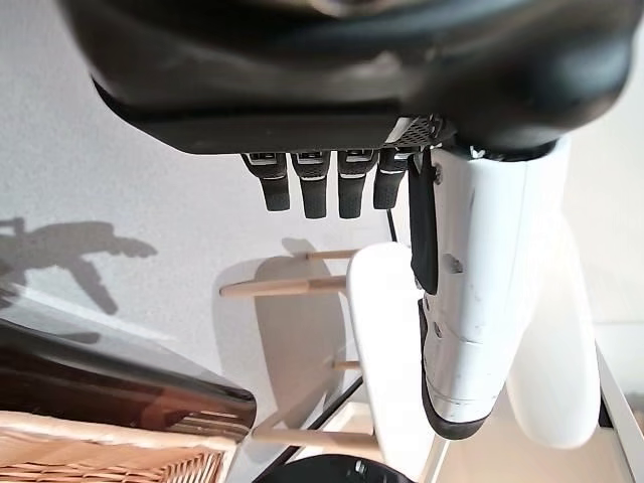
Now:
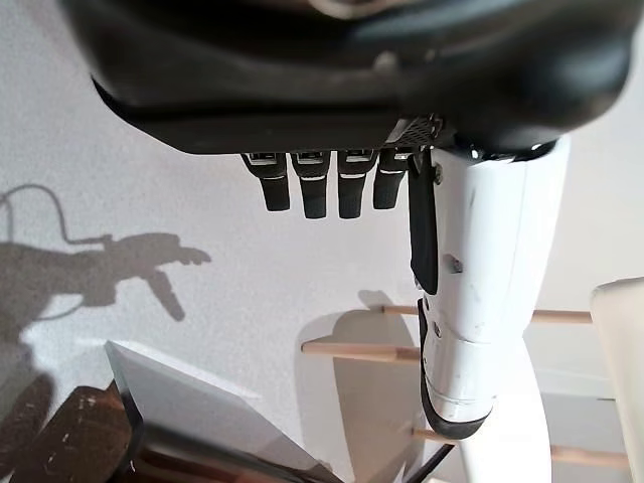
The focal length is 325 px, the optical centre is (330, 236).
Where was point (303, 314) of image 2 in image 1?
[221, 258]
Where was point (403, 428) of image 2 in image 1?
[324, 362]
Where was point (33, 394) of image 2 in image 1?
out of view
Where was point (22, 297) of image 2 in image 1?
out of view
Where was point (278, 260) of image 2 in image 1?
[190, 201]
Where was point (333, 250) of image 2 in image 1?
[254, 194]
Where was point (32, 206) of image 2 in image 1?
out of view
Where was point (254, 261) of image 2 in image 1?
[161, 201]
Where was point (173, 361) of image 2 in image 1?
[65, 305]
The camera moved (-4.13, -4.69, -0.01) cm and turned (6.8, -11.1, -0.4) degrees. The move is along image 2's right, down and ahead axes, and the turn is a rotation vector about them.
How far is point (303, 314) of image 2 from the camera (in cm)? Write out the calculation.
Same point in image 1: (221, 258)
Lens distortion: small
Without the rotation = (221, 258) rotated by (-6.8, 11.1, 0.4) degrees = (286, 295)
Parallax in y = 295 − 314 = -19 px
Pixels from centre = 295 − 236 = 59 px
Depth = (focal length × move down − pixels from centre × move ahead) ÷ parallax = (325 × (-4.69) − 59 × (-0.01)) ÷ (-19) = (-1524.25 − (-0.59)) ÷ (-19) = -1523.66 ÷ (-19) = 80.2 cm
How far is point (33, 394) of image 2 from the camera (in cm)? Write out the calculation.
Same point in image 1: out of view, so can't triangulate
Depth ≈ 44.5 cm
